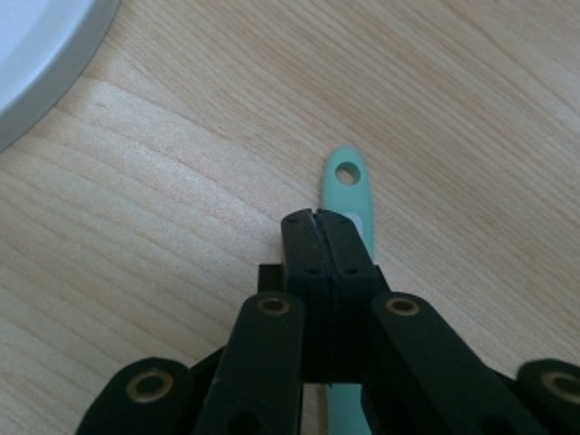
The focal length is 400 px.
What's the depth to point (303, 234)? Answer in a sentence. From where the picture was taken, point (303, 234) is about 89 millimeters away.
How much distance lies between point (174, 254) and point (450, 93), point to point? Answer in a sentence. Between point (174, 254) and point (450, 93), the distance is 103 millimeters.
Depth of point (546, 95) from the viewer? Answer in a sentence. Looking through the camera, point (546, 95) is about 137 millimeters away.
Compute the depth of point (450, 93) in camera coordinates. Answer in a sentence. The distance from the camera to point (450, 93) comes out to 133 millimeters.
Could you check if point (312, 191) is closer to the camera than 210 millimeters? Yes
